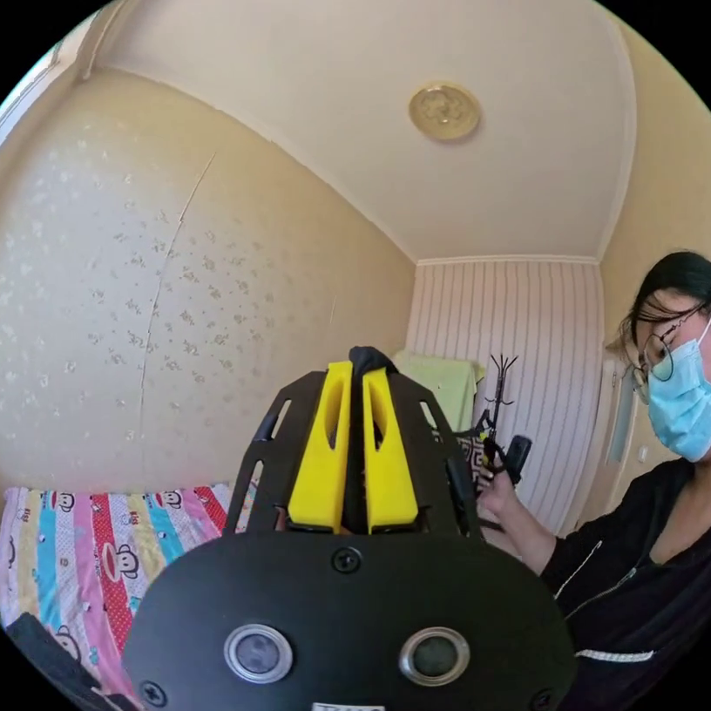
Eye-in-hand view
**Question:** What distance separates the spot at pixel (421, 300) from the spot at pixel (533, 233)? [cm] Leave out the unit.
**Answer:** 177.3

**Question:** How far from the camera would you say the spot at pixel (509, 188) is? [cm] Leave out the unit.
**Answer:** 178.4

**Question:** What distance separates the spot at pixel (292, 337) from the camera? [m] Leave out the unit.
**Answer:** 2.005

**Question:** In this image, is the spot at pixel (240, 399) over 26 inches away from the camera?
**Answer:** yes

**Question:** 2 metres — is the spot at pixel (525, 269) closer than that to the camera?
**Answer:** no

